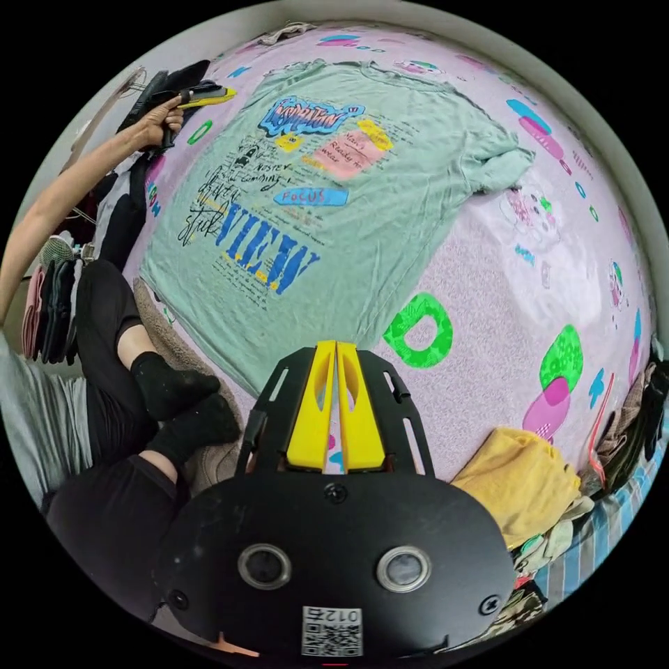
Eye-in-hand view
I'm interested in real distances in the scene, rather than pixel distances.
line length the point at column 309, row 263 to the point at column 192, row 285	347 mm
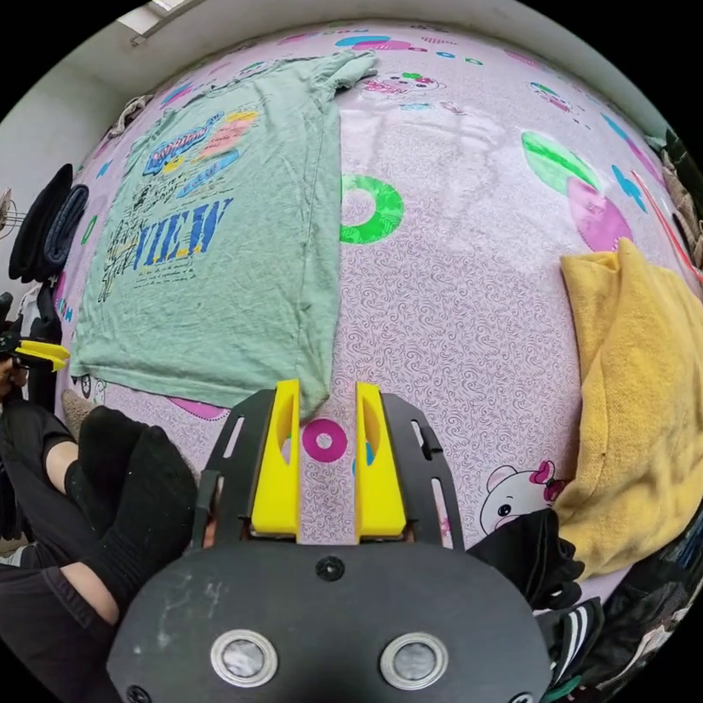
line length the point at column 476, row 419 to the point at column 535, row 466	118 mm
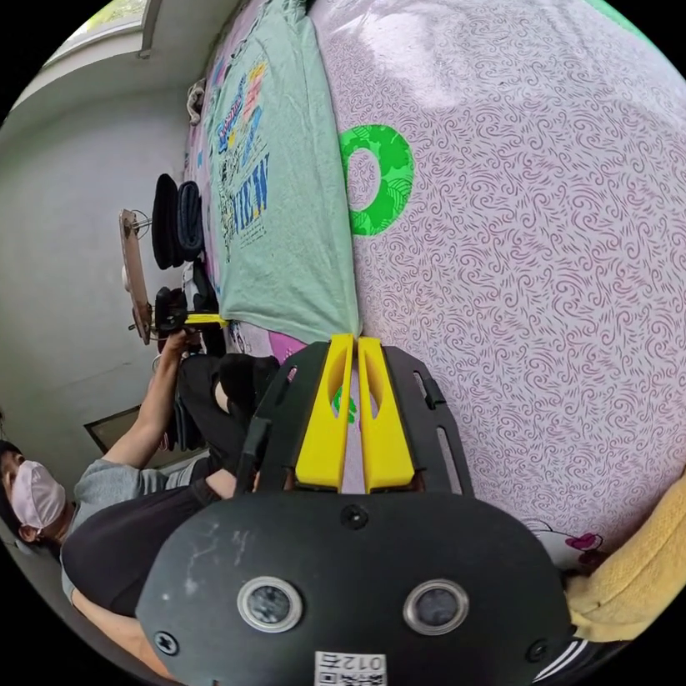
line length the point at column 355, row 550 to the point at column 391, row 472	27 mm
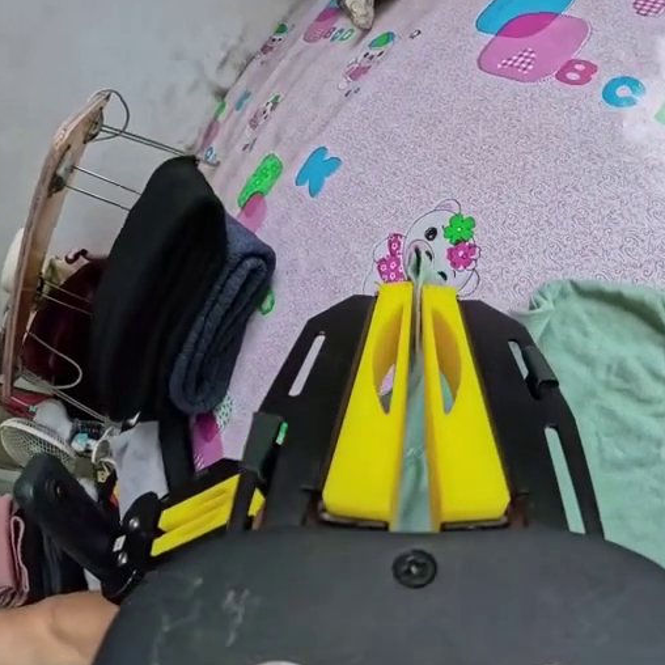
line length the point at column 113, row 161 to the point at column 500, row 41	1783 mm
